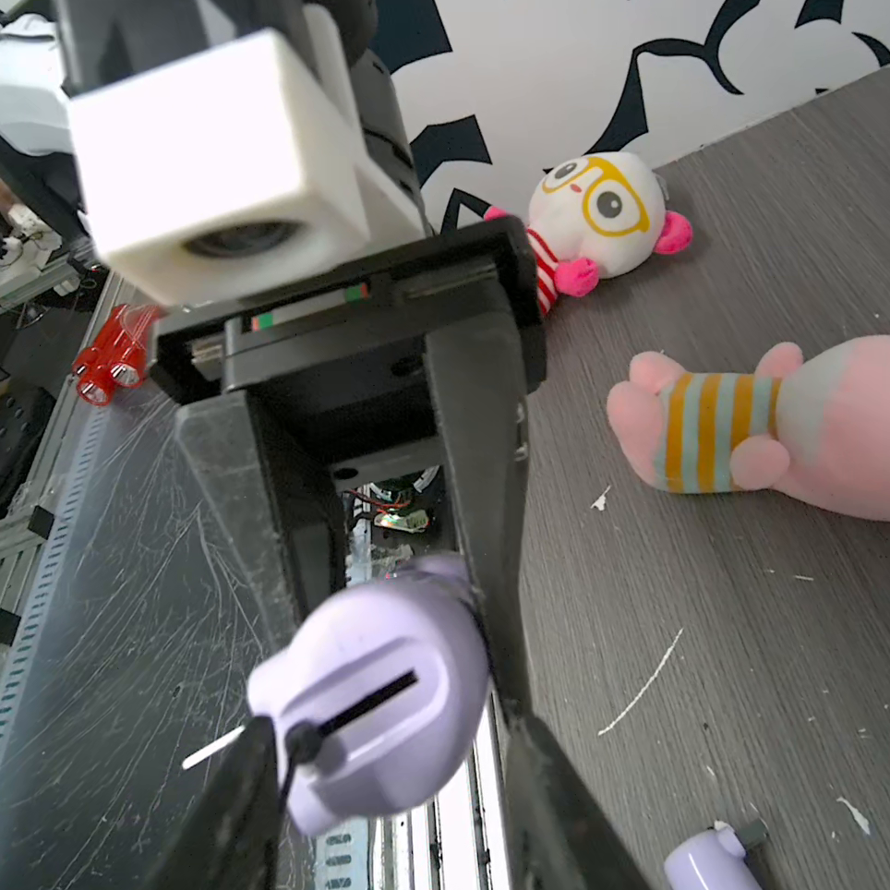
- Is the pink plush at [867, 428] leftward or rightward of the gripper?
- Right
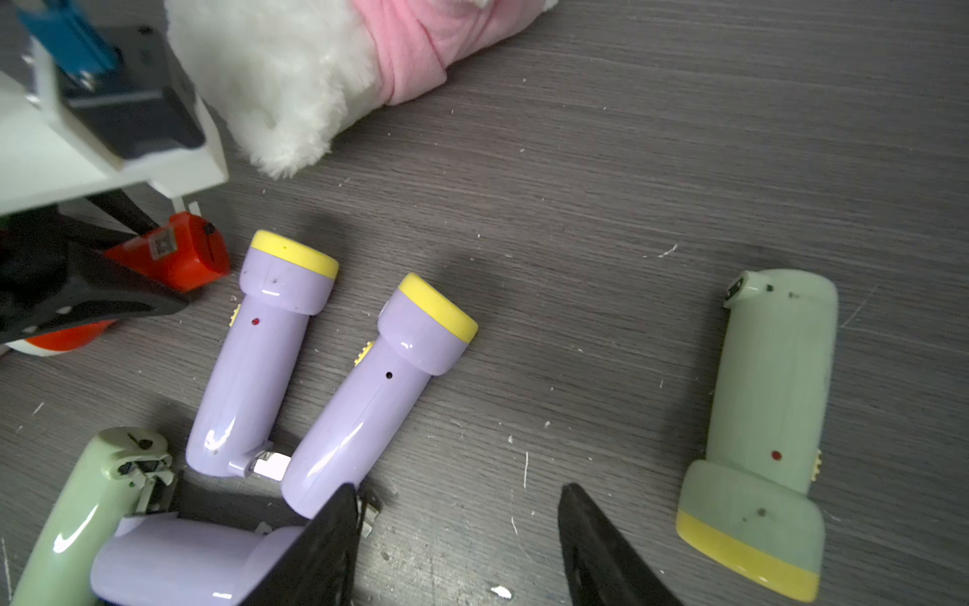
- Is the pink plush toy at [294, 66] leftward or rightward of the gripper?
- Left
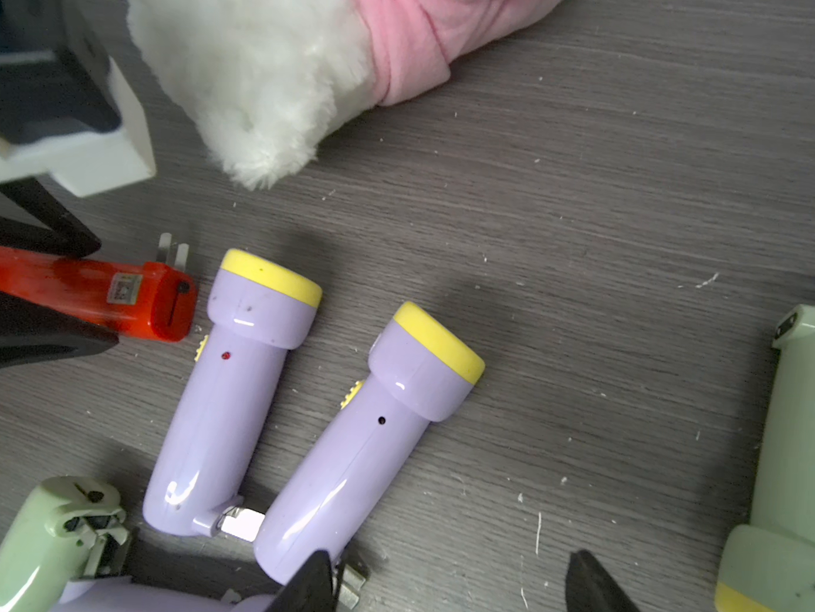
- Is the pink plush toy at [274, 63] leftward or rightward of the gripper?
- Left
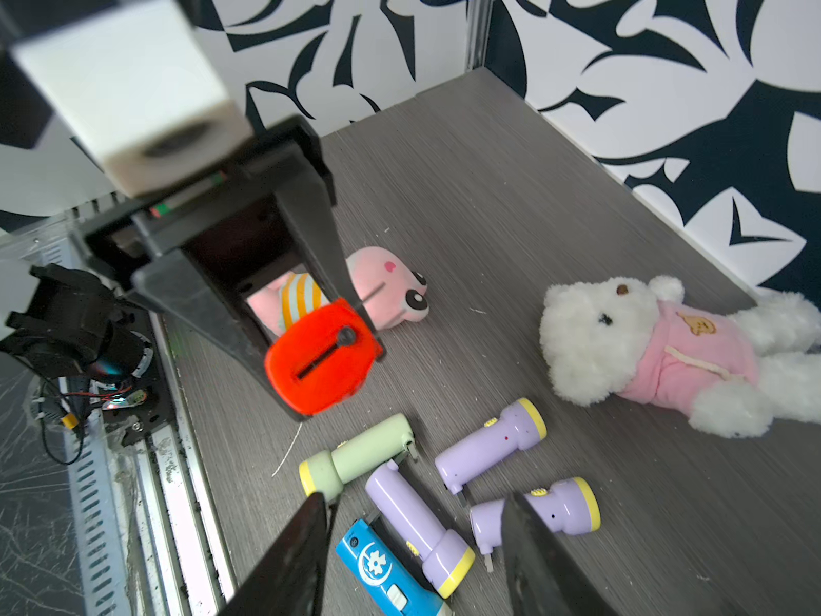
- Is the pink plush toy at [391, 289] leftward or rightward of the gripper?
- Left
